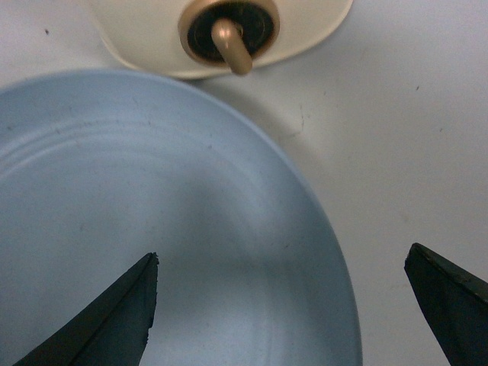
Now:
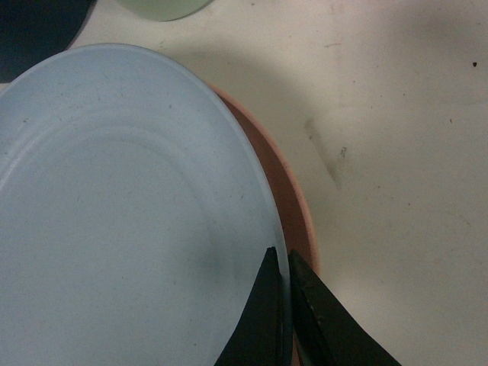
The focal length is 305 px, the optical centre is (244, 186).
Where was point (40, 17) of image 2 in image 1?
out of view
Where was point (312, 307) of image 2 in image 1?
on the gripper
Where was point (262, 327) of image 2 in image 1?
on the gripper
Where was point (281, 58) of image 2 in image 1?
out of view
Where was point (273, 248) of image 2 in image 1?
on the gripper
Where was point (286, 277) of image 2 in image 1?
on the gripper
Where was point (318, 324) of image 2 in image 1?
on the gripper
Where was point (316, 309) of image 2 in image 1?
on the gripper
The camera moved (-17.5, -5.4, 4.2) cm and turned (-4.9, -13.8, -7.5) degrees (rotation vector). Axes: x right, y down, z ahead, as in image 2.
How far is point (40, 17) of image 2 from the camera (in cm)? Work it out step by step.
In image 1: out of view, so can't triangulate
Depth ≈ 21.5 cm
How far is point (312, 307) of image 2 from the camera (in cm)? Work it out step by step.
In image 1: it moves with the camera, so can't triangulate
Depth ≈ 7.2 cm
